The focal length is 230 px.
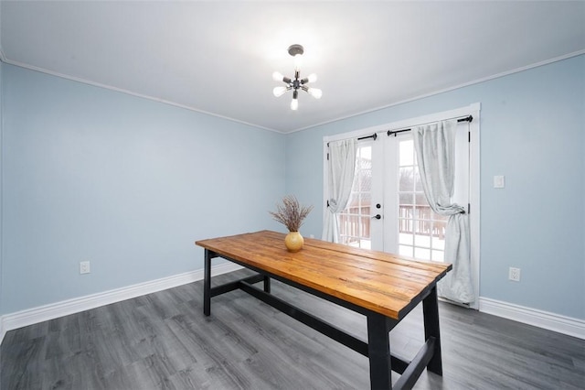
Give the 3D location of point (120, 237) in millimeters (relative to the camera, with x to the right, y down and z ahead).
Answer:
(-2016, 497, 2717)

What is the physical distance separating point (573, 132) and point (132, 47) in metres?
3.83

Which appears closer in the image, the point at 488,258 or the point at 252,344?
the point at 252,344

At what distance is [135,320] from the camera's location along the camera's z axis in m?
2.27

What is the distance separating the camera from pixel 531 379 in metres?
1.53

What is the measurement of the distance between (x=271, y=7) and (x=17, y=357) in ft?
10.3

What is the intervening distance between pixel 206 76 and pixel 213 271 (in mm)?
2659

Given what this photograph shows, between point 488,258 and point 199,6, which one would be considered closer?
point 199,6

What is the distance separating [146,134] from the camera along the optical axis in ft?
9.59

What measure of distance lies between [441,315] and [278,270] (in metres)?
1.97

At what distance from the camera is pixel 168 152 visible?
3104 millimetres

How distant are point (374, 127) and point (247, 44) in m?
2.10

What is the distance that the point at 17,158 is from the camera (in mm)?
2154

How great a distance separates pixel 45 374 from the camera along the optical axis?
1.60 metres

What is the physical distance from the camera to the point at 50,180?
2.31m

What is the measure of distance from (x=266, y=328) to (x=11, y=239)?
2481 mm

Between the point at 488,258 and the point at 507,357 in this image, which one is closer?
the point at 507,357

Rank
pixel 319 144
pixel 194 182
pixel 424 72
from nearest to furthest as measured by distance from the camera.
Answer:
pixel 424 72, pixel 194 182, pixel 319 144

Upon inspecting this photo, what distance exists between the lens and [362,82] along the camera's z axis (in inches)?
100

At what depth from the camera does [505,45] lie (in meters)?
1.90

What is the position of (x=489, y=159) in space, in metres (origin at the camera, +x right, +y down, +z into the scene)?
(2.05, -0.37, 2.42)

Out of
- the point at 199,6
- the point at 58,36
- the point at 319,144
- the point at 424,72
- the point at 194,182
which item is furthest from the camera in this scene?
the point at 319,144

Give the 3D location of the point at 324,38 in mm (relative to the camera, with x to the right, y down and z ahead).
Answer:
(254, -1221, 1818)
